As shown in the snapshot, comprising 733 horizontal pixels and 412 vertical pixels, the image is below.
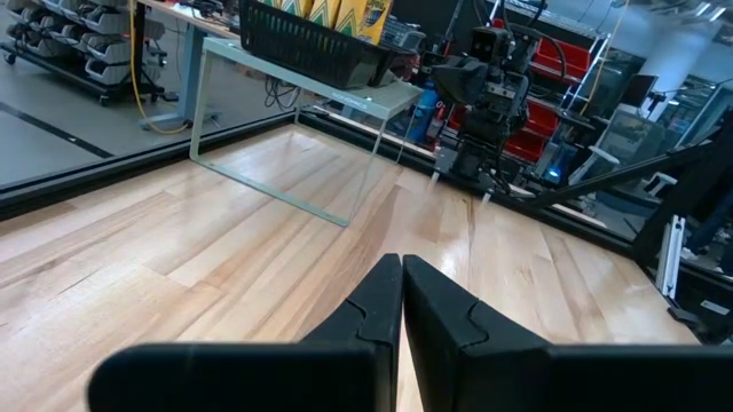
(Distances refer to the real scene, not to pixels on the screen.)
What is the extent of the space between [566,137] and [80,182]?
13.146 ft

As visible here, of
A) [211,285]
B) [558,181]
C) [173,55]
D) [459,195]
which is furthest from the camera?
[558,181]

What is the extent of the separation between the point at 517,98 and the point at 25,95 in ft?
9.88

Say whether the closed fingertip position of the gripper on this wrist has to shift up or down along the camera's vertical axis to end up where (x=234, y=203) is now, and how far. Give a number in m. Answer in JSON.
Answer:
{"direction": "up", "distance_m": 0.026}

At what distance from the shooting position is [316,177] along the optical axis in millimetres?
562

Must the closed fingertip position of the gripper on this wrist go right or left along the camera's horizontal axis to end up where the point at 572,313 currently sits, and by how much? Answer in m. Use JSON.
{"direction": "right", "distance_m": 0.240}

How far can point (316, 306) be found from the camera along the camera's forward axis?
324mm

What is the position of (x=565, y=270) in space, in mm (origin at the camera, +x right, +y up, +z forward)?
(296, -93, 558)

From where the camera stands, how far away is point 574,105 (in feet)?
12.70

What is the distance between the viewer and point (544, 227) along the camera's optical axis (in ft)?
2.30

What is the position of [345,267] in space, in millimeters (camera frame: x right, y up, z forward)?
(-25, -60, 387)

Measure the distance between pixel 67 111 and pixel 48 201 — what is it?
2.61 meters

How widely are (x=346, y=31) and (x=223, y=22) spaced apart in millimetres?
2180

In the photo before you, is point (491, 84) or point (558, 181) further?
point (558, 181)

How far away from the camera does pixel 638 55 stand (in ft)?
11.93

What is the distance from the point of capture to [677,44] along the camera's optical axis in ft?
11.53

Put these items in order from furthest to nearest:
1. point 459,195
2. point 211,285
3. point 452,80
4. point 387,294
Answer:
point 459,195 → point 452,80 → point 211,285 → point 387,294

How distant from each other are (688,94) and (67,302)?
472.6 cm

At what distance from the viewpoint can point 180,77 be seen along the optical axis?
315.6 centimetres

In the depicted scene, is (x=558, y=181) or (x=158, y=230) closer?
(x=158, y=230)

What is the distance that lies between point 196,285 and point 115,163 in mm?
193

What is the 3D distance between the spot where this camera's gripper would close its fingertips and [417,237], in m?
0.39

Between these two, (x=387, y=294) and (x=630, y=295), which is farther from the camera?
(x=630, y=295)

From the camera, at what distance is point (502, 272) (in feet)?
1.60

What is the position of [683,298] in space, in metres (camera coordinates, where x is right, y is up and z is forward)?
(0.588, -0.166, 0.687)

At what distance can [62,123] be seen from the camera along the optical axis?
2.15 metres

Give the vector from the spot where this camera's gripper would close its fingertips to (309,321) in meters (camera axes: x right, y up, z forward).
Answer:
(-0.059, -0.073, 0.197)
